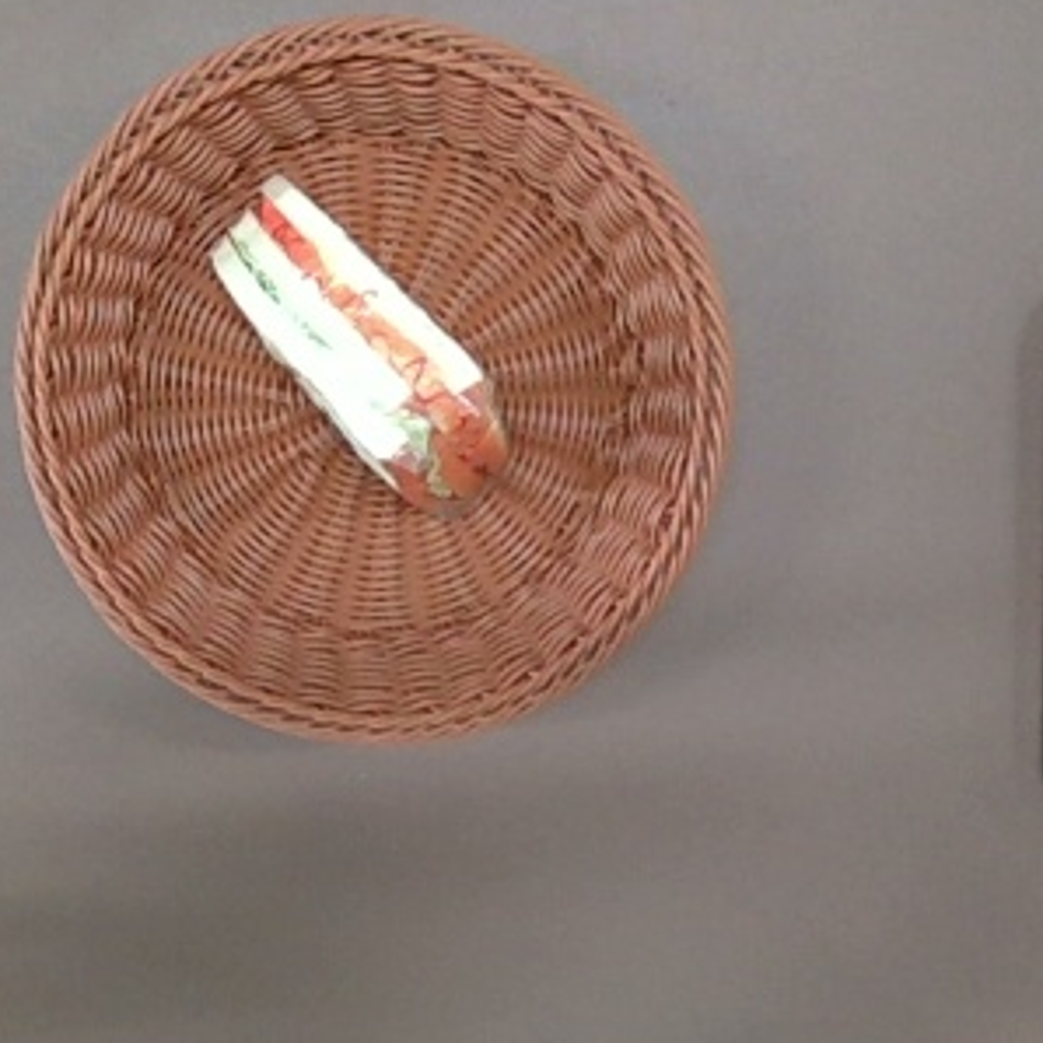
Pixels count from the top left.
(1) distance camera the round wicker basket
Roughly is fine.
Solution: about 61 cm
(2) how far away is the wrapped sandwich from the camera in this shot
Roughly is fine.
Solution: about 49 cm
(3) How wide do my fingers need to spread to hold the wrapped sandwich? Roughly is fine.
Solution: about 5 cm
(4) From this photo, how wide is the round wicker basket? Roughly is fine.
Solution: about 29 cm
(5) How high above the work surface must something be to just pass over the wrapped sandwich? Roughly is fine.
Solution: about 13 cm
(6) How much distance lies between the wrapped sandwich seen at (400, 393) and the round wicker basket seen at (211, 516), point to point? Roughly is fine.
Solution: about 15 cm
